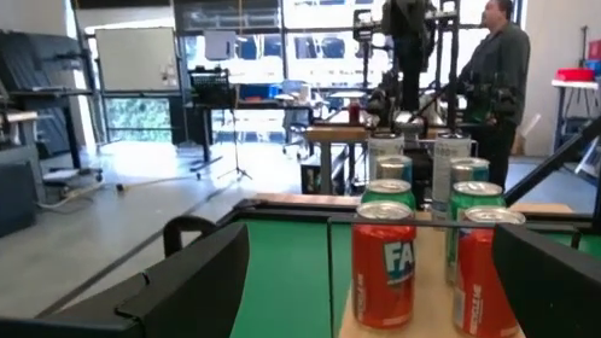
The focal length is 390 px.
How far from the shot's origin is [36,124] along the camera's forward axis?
3.794 metres

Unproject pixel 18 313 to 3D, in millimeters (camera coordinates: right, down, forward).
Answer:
(-1292, 665, 1900)

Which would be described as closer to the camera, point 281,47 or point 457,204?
point 457,204

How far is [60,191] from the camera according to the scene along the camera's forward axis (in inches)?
144.67

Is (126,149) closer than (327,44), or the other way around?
(327,44)

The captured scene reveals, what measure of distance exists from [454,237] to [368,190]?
11.7 centimetres

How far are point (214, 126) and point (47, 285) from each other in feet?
8.582

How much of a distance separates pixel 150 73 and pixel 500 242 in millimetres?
4297

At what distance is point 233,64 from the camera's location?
4208 mm

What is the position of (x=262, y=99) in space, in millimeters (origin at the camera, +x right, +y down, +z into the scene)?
(-355, -666, 3809)

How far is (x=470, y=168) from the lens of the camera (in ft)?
1.652

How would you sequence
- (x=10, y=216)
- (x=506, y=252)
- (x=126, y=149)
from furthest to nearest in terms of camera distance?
(x=126, y=149) > (x=10, y=216) > (x=506, y=252)

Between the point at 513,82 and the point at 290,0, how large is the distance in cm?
262.2

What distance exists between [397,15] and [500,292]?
0.523 metres

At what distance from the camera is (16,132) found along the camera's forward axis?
3305 mm

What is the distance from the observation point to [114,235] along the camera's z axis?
2777mm

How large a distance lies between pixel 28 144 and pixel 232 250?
12.893 feet

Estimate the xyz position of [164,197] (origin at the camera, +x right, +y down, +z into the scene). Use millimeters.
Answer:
(-1207, 255, 3618)

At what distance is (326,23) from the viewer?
406.0 centimetres

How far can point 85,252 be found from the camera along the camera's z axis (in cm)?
253.0

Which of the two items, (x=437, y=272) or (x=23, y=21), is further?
(x=23, y=21)

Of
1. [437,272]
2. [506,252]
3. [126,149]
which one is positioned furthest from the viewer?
[126,149]

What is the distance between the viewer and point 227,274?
91 mm
